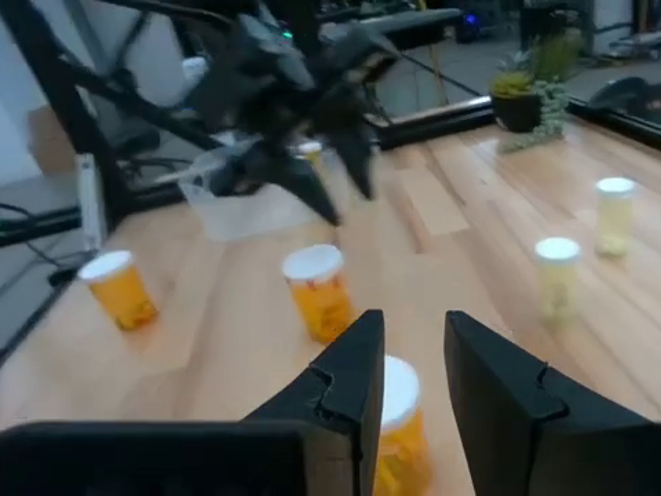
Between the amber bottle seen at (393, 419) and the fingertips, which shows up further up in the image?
the fingertips
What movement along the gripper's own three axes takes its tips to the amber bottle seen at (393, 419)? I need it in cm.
0.5 centimetres to the left / 8.3 centimetres down / 6.3 centimetres forward
